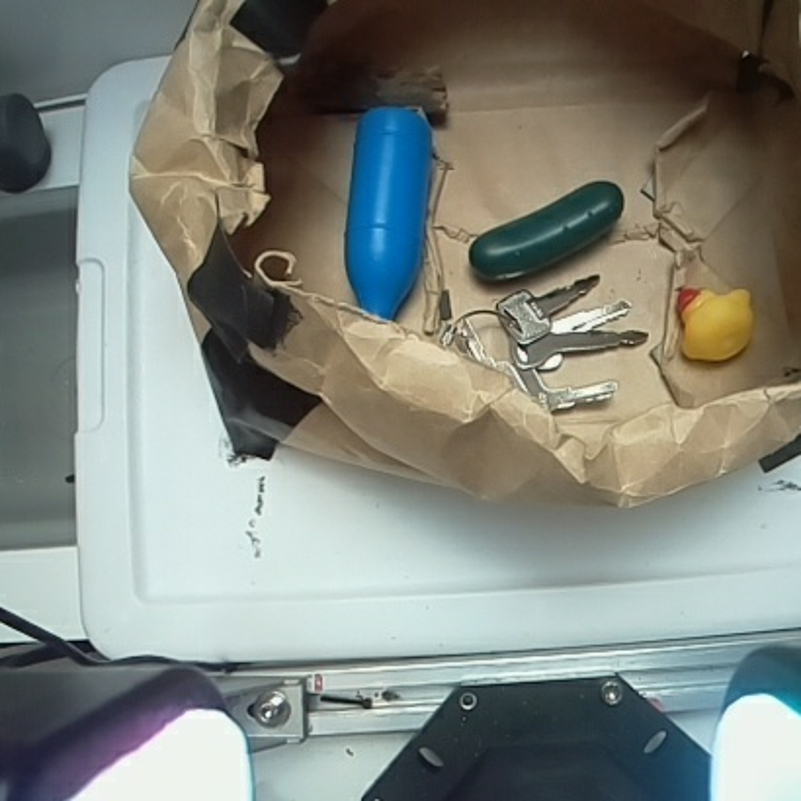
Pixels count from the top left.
How wide do my fingers need to spread to hold the yellow duck?
approx. 3.1 centimetres

Ranking the brown paper bowl and the white lid by distance from the camera, which comes out farther?
the white lid

Estimate, in the real 3D scene, the distance from the blue pin at (387, 206) to the dark green capsule at (548, 229).
approx. 7.1 centimetres

